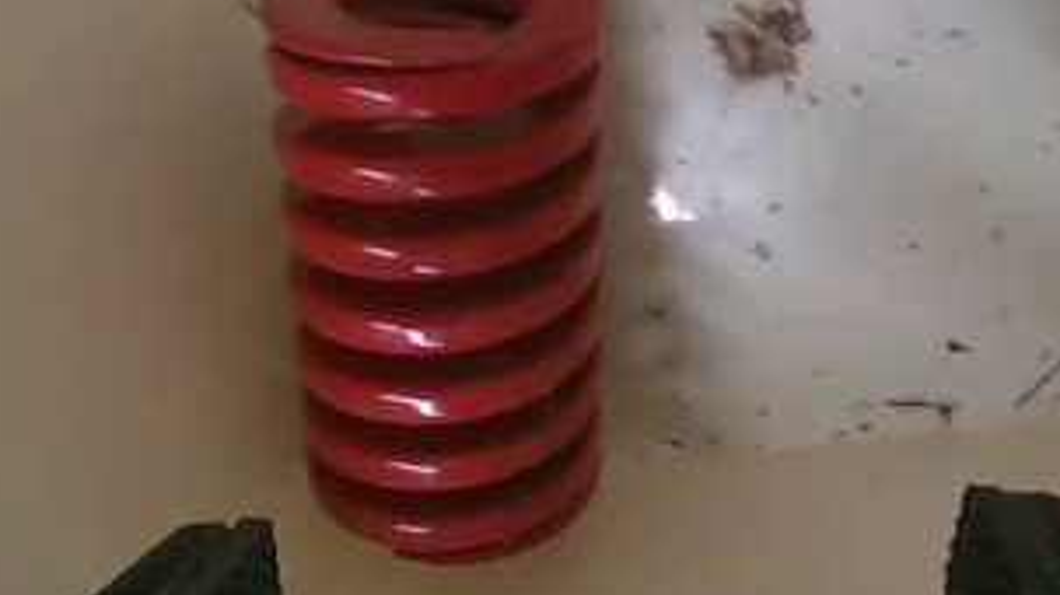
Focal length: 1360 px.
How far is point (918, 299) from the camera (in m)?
0.135
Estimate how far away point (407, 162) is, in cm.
11.5
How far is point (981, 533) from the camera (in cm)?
8.8
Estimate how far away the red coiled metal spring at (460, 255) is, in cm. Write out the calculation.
Physical size ≈ 2.8 cm
Edge pixels: (295, 255), (599, 255)
Size in the image = 599 - 295 = 304 px
Depth = focal length * physical size / size in the image = 1360 * 2.8 / 304 = 12.5 cm
